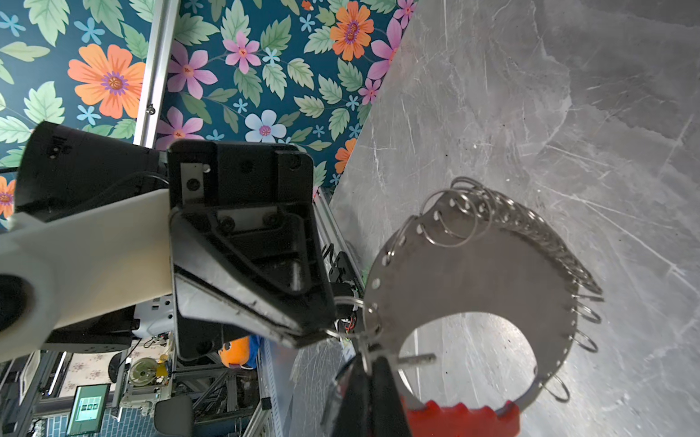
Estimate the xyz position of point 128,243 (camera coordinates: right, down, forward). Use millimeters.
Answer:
(-97, 10, 141)

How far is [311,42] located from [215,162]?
55.6cm

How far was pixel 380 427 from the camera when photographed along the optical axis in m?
0.069

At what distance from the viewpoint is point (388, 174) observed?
22.03 inches

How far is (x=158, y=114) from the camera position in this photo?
56.7 cm

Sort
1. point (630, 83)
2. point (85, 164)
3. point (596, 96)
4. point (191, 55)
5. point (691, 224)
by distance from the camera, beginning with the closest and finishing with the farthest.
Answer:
point (85, 164)
point (691, 224)
point (630, 83)
point (596, 96)
point (191, 55)

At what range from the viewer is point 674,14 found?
0.768ft

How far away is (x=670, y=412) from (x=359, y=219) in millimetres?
477

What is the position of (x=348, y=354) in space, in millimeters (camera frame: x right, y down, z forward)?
(1, 236, 583)

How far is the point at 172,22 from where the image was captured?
19.43 inches

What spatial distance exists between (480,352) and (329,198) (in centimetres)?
50.7

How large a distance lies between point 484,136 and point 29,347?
424 millimetres

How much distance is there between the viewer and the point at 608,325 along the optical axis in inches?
10.07

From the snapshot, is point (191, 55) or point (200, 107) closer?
point (191, 55)

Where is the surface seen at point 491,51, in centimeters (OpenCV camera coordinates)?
(19.6, -21.6, 39.4)

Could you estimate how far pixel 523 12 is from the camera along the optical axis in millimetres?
358

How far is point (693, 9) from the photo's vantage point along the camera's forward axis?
224mm

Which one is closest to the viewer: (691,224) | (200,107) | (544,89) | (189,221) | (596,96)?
(189,221)

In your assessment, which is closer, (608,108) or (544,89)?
(608,108)

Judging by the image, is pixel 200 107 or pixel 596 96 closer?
pixel 596 96

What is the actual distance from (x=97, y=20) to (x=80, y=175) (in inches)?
19.09

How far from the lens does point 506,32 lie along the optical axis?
14.81 inches

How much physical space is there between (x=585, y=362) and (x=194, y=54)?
70.7cm
